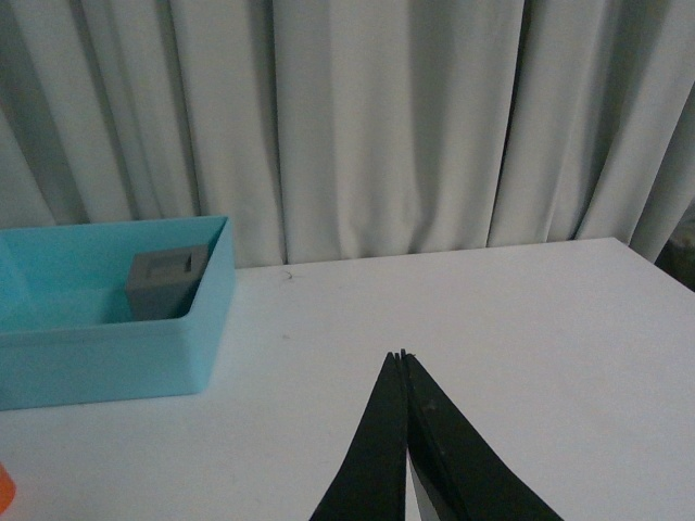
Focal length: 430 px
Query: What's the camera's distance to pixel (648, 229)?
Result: 70.4 cm.
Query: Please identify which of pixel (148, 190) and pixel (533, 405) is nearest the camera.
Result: Pixel (533, 405).
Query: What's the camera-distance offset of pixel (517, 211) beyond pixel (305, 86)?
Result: 14.3 cm.
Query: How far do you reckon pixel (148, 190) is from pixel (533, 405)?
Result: 54.0 cm.
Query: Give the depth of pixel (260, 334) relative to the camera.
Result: 53.6 cm.
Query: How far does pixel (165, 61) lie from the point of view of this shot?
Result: 50.5 cm.
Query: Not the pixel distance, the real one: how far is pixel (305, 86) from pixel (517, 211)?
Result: 36.8 cm.
